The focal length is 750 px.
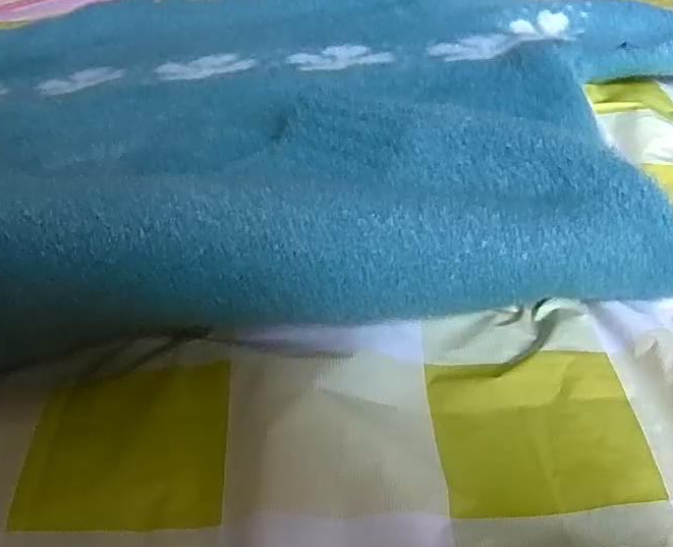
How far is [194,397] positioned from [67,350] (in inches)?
1.52

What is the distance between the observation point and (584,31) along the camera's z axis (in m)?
0.41

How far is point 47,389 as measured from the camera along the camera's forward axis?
0.21 meters

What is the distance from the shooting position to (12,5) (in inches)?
31.35

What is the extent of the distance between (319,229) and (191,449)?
0.207 feet

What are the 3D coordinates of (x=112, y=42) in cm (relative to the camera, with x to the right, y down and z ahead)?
(-14.3, -15.2, 46.2)

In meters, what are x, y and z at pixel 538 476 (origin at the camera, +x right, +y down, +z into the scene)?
(0.049, 0.048, 0.174)

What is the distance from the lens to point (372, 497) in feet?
0.56

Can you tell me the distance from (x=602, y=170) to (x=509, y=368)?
65mm

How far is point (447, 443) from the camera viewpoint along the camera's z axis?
184 mm

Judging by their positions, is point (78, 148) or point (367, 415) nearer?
point (367, 415)

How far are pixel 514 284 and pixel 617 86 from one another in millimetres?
230

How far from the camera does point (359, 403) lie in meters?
0.19

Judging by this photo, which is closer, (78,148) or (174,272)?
(174,272)

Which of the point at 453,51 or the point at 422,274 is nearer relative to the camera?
the point at 422,274

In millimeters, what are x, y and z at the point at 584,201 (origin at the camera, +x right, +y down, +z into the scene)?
(71, -22, 210)

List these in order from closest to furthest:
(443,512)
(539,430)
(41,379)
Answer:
(443,512) < (539,430) < (41,379)

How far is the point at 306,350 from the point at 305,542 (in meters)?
0.06

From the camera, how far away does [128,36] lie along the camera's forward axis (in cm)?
47.0

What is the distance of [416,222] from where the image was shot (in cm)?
19.4

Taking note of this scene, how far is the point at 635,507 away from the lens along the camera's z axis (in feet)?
0.54

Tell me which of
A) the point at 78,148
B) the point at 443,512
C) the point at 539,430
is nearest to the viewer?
the point at 443,512

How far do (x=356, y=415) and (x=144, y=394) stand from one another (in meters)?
0.06
